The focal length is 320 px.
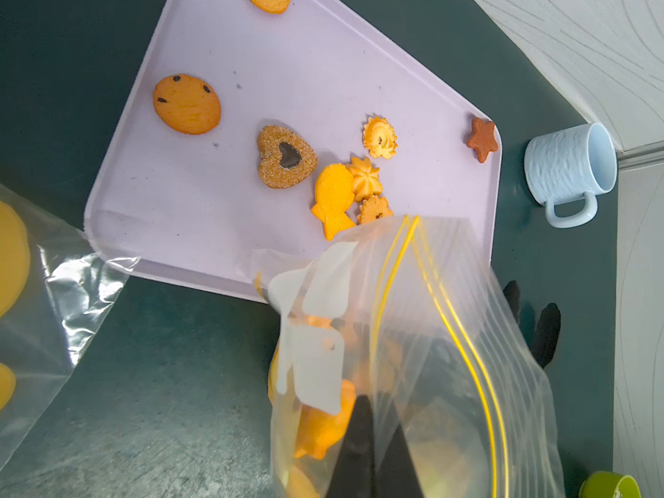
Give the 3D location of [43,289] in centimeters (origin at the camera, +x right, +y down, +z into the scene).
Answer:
(-16.2, 2.1, 20.7)

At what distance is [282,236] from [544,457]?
0.454 meters

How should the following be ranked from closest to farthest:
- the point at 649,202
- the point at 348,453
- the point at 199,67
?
1. the point at 348,453
2. the point at 199,67
3. the point at 649,202

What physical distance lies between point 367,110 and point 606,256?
1.787 ft

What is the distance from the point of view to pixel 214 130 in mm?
255

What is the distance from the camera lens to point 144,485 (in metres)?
0.228

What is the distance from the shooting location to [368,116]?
0.319 meters

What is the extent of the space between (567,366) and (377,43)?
49.9 cm

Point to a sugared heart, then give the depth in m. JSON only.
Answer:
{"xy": [287, 157], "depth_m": 0.272}

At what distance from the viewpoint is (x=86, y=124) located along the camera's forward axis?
22.3 cm

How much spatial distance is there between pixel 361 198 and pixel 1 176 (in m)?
0.236

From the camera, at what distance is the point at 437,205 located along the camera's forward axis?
1.167 feet

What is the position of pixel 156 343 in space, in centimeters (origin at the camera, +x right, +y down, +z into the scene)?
(-11.4, 5.9, 23.4)

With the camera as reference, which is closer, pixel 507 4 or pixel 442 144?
pixel 442 144

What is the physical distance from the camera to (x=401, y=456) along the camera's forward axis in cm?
7.2

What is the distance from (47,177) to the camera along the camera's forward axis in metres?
0.214

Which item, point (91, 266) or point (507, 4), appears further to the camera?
point (507, 4)

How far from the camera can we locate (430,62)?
364mm
